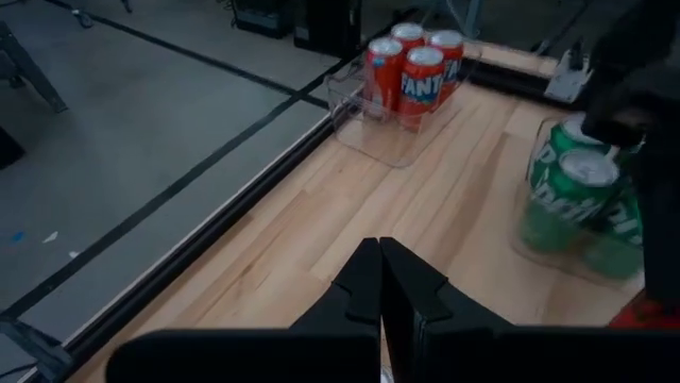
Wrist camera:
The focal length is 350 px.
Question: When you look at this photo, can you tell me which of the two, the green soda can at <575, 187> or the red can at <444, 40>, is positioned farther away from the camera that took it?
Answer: The red can.

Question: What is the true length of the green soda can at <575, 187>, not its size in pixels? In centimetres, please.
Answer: 13.3 cm.

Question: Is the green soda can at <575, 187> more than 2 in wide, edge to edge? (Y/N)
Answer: Y.

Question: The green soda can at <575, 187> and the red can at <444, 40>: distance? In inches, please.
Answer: 13.1 in.

